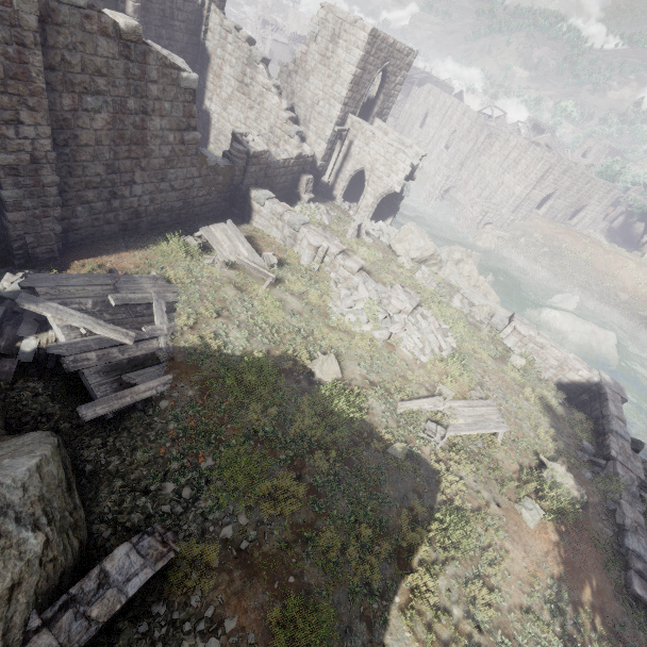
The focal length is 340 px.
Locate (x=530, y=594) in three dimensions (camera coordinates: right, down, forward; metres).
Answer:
(4.89, 6.40, 8.23)

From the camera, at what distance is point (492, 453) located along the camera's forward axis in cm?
1109

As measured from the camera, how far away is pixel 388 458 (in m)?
9.58

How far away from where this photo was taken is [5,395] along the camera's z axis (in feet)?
24.8

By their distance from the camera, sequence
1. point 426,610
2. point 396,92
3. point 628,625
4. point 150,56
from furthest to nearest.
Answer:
1. point 396,92
2. point 150,56
3. point 628,625
4. point 426,610

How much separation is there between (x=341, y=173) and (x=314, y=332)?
649 inches

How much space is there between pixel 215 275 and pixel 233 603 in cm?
1009

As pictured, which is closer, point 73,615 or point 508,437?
point 73,615

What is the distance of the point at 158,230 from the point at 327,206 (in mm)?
12090

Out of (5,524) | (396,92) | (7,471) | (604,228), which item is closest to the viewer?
(5,524)

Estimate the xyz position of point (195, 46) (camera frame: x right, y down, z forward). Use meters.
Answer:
(-7.66, -16.56, 19.94)

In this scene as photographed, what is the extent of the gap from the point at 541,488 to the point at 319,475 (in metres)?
6.98

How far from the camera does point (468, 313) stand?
59.4ft

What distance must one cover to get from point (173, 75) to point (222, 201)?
606cm

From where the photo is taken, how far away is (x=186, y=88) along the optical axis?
1133 centimetres

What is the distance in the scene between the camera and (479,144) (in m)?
44.4

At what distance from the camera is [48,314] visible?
7831 mm

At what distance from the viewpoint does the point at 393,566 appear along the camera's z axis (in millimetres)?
7671

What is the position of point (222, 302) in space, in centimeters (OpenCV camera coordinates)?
(-362, -75, 1221)

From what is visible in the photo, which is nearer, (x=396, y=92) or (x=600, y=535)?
(x=600, y=535)

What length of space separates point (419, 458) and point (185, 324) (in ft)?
27.0

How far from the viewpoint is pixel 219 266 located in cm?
1334

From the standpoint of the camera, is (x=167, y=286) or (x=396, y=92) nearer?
(x=167, y=286)
